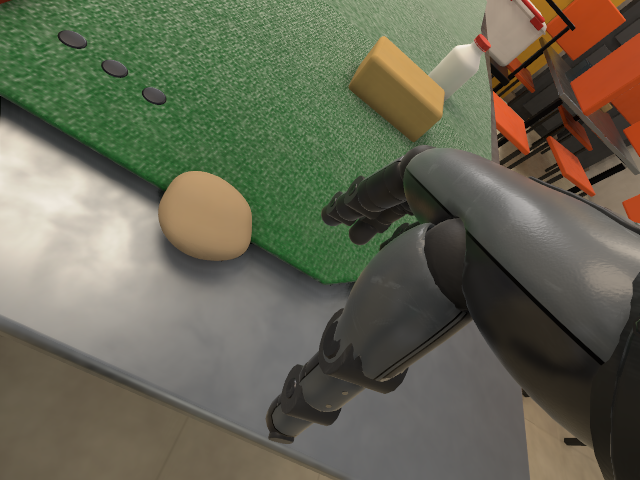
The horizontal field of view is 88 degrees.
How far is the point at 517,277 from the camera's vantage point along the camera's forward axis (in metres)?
0.062

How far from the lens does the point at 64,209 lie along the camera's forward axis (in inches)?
15.37

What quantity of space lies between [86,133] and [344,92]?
549 millimetres

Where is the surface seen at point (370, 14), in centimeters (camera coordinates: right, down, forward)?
(16.4, -73.3, 107.9)

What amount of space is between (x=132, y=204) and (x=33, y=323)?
171mm

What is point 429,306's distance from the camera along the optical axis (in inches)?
3.30

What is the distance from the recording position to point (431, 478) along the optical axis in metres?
0.493

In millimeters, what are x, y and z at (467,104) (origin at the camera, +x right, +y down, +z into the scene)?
(532, -489, 1197)

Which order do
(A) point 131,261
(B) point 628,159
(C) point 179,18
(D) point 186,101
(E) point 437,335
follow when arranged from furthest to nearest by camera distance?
(B) point 628,159 > (C) point 179,18 > (D) point 186,101 > (A) point 131,261 > (E) point 437,335

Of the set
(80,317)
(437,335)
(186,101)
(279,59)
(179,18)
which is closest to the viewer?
(437,335)

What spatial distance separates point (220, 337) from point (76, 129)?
310 millimetres

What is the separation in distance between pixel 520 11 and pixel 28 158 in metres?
3.709

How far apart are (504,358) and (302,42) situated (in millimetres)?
863

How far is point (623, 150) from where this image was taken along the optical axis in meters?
2.976

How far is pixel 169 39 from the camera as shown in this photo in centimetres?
55.3

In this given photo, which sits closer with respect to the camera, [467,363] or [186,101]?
[186,101]

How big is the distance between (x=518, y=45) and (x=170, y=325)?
3.792 m

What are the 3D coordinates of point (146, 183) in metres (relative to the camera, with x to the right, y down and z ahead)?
(-0.239, -0.078, 0.458)

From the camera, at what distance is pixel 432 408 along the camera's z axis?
55.1 centimetres

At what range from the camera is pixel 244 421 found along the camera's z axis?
1.291 feet

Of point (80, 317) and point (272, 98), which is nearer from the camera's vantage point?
point (80, 317)

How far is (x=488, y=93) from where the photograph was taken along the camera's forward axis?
55.02 inches

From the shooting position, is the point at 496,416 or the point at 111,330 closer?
the point at 111,330
